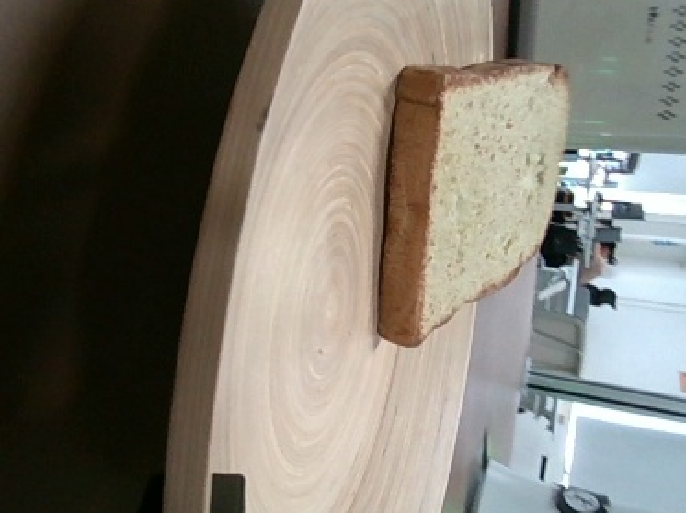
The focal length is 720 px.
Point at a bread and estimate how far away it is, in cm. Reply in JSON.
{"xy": [475, 192], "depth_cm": 28.5}
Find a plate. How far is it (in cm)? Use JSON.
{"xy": [328, 315], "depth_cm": 23.7}
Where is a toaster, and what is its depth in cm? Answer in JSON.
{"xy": [631, 8], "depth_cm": 61.1}
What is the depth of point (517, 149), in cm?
30.6
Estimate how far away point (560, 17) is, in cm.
63.3
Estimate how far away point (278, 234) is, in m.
0.194
